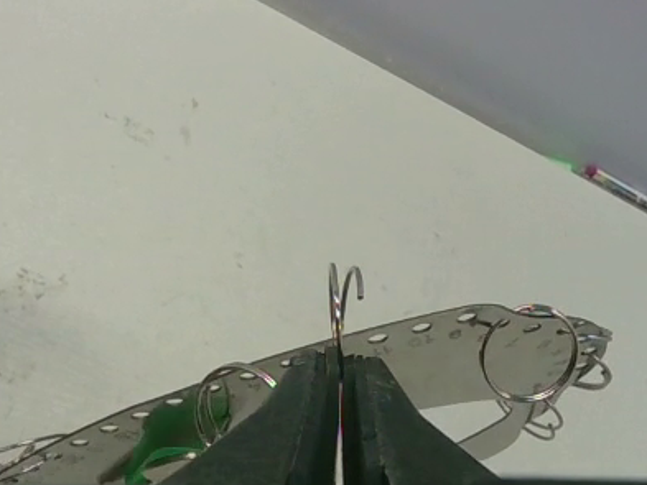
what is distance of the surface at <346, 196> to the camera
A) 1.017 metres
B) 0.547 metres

B

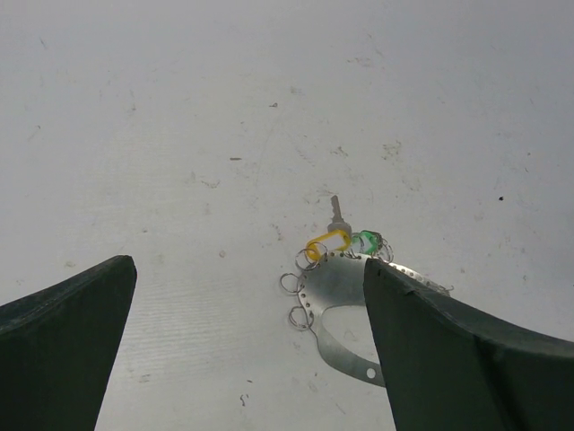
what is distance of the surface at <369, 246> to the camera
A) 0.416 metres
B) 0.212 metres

A

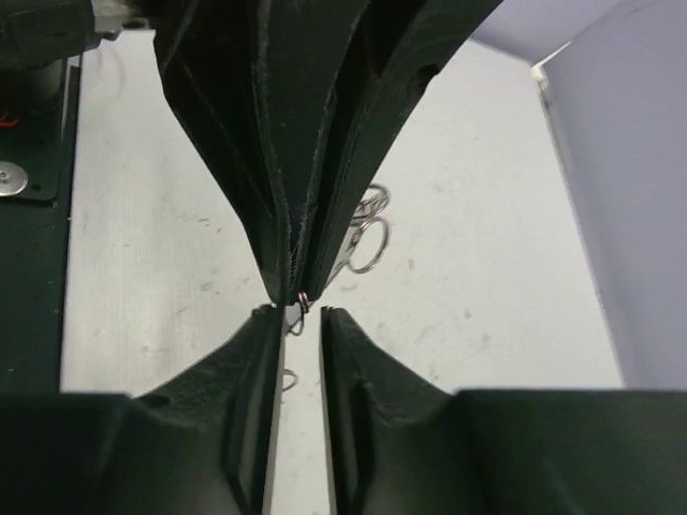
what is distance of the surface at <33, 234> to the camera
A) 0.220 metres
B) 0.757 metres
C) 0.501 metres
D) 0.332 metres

D

